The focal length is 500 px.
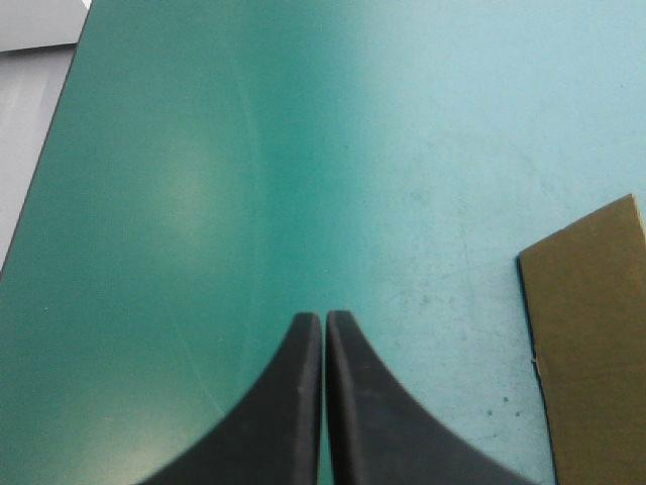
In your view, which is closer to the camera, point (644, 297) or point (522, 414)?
point (644, 297)

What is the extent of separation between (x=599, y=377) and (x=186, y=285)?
0.267 meters

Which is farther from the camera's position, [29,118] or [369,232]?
[29,118]

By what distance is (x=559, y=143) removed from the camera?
1.294ft

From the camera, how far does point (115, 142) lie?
16.46 inches

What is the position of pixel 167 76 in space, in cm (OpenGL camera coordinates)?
(-13.5, 12.6, -44.6)

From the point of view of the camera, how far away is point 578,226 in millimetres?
294

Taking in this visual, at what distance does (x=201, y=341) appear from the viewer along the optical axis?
0.348 metres

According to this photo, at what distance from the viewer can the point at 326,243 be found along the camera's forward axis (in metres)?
0.373

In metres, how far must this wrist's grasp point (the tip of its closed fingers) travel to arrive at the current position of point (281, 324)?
0.235

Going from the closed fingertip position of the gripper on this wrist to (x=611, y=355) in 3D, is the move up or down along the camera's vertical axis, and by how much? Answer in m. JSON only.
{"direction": "down", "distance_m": 0.040}

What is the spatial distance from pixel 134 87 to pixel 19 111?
1.068 meters

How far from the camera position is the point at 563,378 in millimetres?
301

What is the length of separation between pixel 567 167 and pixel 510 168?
0.139 ft

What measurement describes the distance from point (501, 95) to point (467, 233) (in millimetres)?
131

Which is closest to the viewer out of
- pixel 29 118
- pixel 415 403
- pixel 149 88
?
pixel 415 403

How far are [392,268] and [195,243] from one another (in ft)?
0.488

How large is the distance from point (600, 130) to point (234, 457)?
1.370ft

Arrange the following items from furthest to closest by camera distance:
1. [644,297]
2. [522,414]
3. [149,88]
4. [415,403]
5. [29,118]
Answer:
1. [29,118]
2. [149,88]
3. [522,414]
4. [644,297]
5. [415,403]

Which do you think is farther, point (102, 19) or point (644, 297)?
point (102, 19)

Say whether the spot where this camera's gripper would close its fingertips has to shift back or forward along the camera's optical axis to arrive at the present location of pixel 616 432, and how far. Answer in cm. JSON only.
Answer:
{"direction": "forward", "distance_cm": 13.5}

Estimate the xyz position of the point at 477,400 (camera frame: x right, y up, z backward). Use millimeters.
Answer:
(101, -117, -321)

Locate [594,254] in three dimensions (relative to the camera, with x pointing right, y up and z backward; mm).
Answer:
(152, -20, -279)

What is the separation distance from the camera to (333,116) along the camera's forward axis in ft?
1.377

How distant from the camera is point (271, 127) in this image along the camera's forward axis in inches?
16.49

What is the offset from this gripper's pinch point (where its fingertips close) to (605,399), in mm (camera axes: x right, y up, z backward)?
(148, -64, -145)

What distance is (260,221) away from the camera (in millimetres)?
383
